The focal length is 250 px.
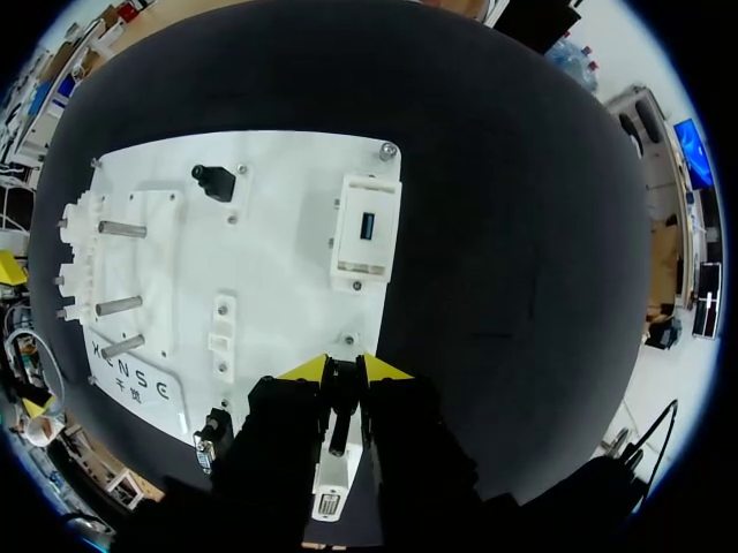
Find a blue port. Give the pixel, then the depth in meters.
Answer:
(366,230), 0.110 meters

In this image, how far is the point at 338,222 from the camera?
0.111m

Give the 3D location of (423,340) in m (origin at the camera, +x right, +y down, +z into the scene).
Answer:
(0.042, 0.044, 0.144)

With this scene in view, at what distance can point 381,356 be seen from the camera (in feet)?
0.469

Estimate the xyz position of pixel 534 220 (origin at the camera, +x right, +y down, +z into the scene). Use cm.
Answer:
(13.0, -3.6, 14.1)

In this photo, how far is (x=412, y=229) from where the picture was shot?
0.141m

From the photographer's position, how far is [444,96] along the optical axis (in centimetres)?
13.5

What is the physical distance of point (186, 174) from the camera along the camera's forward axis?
12.6 cm

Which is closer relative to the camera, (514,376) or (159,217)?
(159,217)

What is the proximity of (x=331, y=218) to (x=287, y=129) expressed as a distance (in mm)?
69

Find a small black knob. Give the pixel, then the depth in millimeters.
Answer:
(213,175), 93 millimeters

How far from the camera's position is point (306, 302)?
0.430ft

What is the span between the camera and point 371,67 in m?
0.133

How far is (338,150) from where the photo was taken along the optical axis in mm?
129

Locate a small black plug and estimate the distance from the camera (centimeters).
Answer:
(343, 391), 8.7 centimeters

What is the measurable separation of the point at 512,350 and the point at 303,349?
146mm

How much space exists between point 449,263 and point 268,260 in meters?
0.107

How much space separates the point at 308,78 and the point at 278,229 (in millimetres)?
115
